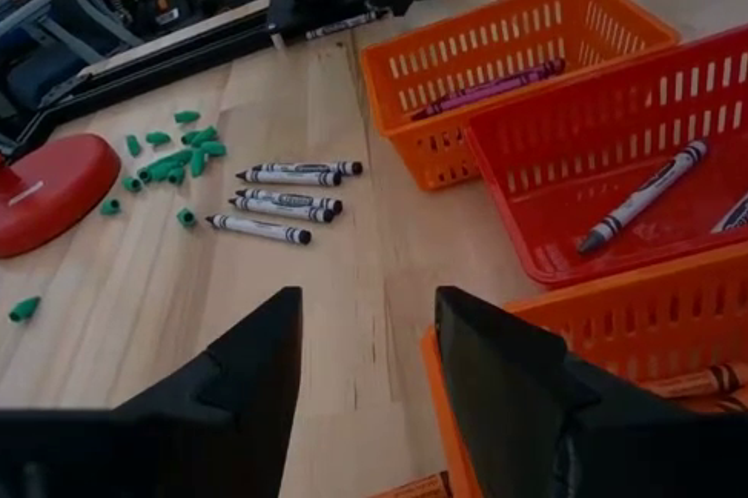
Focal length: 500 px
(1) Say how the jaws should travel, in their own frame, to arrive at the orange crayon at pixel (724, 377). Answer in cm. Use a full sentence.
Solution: It's 13.0 cm to the right, 5.6 cm down and 5.1 cm forward in the gripper's frame.
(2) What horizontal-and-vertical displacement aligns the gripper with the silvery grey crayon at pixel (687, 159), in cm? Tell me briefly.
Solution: Slide 16.6 cm to the right and 0.3 cm up.
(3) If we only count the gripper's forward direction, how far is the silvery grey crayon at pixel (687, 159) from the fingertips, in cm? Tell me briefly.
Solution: Something like 14.7 cm.
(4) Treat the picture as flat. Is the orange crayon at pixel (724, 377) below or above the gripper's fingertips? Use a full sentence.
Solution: The orange crayon at pixel (724, 377) appears below the gripper's fingertips in the picture.
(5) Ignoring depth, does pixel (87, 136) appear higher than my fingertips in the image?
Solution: Yes.
